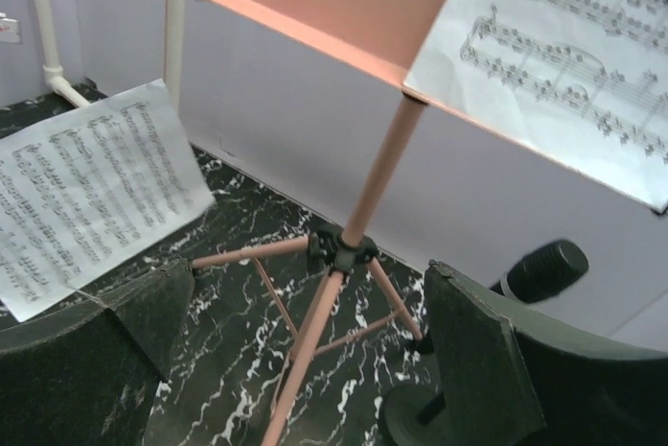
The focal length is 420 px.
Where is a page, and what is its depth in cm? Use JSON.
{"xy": [96, 186], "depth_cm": 54.4}
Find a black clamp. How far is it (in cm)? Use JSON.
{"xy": [330, 251], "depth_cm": 39.9}
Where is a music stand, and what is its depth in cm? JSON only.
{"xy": [344, 19], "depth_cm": 24.9}
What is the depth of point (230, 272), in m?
0.661
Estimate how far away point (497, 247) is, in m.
0.728
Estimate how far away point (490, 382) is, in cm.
9.0
